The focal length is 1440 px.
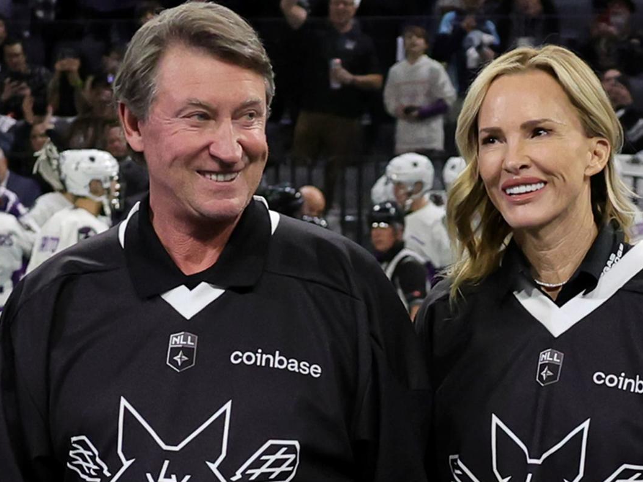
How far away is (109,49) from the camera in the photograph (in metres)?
12.5

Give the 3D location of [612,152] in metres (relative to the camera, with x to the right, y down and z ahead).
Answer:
(0.57, -0.17, 2.81)

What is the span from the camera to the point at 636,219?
3089 mm

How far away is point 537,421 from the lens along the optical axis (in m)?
2.67

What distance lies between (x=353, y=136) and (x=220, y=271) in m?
9.08

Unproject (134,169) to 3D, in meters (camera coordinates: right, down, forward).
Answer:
(-1.37, -0.52, 10.54)

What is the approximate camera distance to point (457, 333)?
9.35 ft

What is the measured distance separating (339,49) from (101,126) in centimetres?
199

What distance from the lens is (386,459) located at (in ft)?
8.05

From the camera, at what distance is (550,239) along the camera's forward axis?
2.77 meters

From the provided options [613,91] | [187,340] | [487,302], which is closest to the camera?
[187,340]

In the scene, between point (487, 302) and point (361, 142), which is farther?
point (361, 142)

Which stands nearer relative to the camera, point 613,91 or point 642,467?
point 642,467

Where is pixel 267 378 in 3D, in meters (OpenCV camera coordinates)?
(-0.09, 0.23, 2.40)

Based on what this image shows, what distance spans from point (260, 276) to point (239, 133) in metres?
0.26

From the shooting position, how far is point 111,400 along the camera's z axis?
2407 millimetres

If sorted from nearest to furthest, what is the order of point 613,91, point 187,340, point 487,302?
point 187,340 → point 487,302 → point 613,91

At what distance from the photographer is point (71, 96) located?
12351 millimetres

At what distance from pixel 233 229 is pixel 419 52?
9080 mm

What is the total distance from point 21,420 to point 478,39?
9.43 m

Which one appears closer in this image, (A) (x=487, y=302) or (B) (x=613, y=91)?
(A) (x=487, y=302)

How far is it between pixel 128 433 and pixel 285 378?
27 cm

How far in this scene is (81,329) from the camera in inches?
97.1
